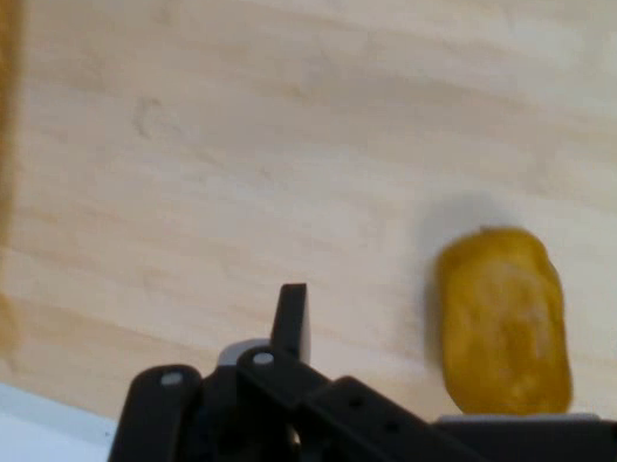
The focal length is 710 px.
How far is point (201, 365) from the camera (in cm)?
35.5
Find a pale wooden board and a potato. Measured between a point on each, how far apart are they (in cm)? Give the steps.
Pale wooden board: pixel (276, 92), depth ≈ 38.2 cm
Potato: pixel (506, 363), depth ≈ 29.1 cm
Gap in the image plane ≈ 15.9 cm
Depth gap = 38.2 − 29.1 = 9.1 cm
Total distance = √(gap in the image plane² + depth gap²) = √(15.9² + 9.1²) = 18.3 cm
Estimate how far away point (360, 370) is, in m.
0.34
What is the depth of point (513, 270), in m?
0.30
